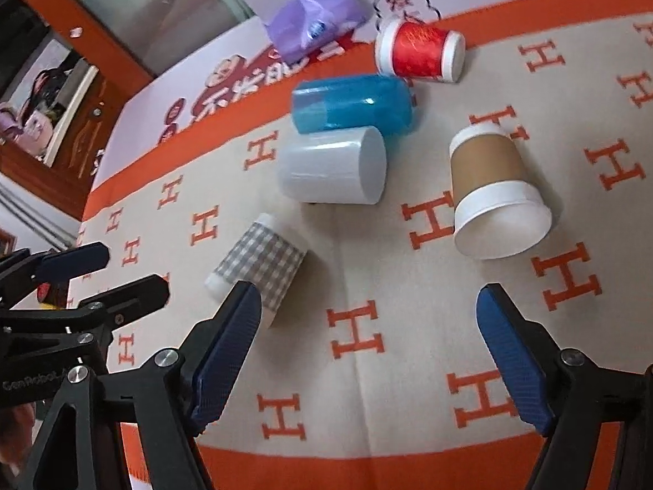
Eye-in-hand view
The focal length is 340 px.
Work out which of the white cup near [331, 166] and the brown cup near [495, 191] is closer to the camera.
The brown cup
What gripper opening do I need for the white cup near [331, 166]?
6.7 cm
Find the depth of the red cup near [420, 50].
32.9 cm
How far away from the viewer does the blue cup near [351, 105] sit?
31.5 cm
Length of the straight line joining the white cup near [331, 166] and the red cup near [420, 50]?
15.7 cm
